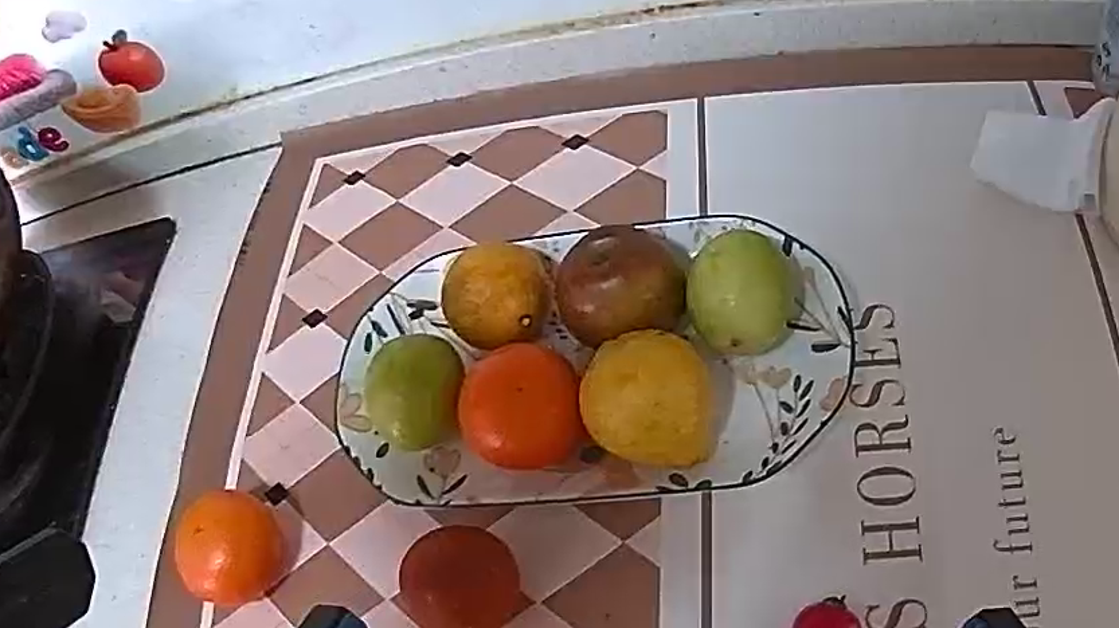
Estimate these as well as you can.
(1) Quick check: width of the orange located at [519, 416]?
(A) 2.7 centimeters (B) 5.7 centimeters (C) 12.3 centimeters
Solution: (B)
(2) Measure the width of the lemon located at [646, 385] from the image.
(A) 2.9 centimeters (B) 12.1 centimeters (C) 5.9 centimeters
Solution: (C)
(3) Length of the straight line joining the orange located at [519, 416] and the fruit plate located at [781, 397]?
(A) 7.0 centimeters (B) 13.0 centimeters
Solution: (B)
